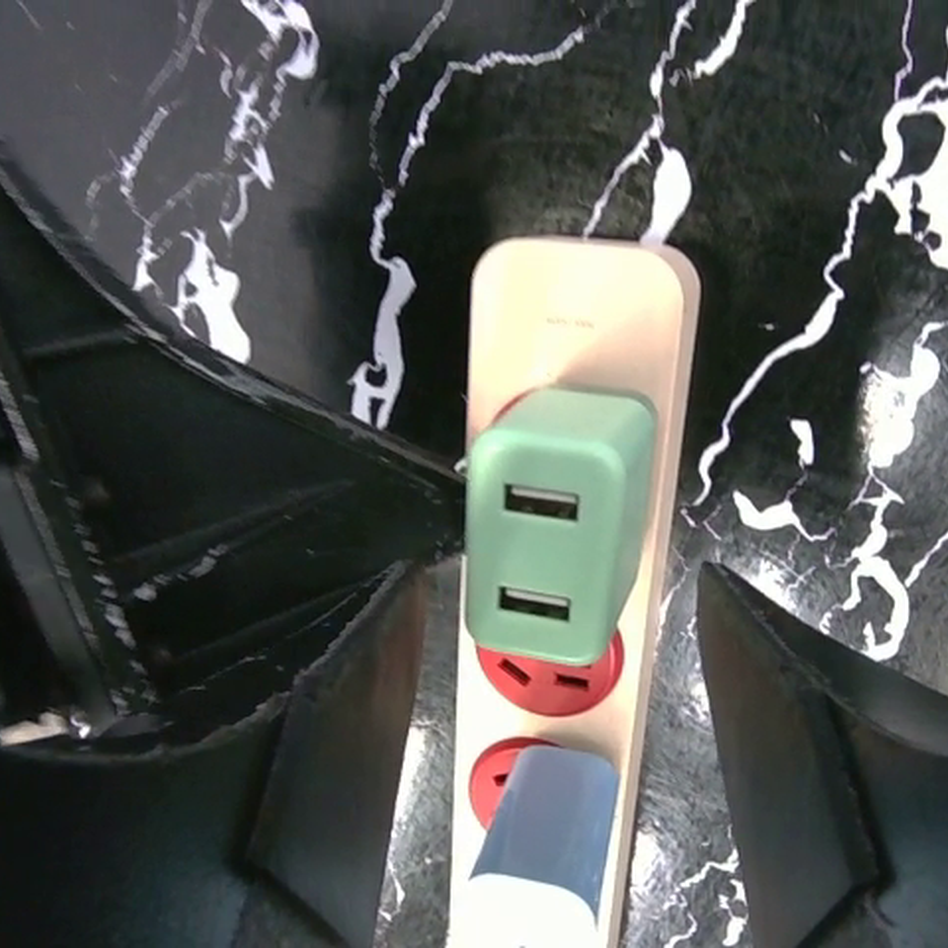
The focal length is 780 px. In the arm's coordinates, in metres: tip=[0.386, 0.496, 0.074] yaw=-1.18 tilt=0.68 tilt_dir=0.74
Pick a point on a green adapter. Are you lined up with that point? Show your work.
Green adapter: pixel (561, 465)
Going straight down, the gripper lands at: (557, 583)
Gap right in the image ≈ 0.007 m
Gap up in the image ≈ 0.027 m
Image right, in the arm's axes = (cos(yaw), sin(yaw)) = (cos(-1.18), sin(-1.18)) = (0.381, -0.925)
Image up, in the arm's axes = (-sin(yaw), cos(yaw)) = (0.925, 0.381)
Move = gap right × image right + gap up × image up = 0.007 × (0.381, -0.925) + 0.027 × (0.925, 0.381) = (0.028, 0.004) m
Target = tip + move = (0.386, 0.496) + (0.028, 0.004) = (0.414, 0.500) m
Distance to move = √(0.028² + 0.004²) = 0.028 m
Lined up (within 0.02 m)? 0.028 ≥ 0.02, so no
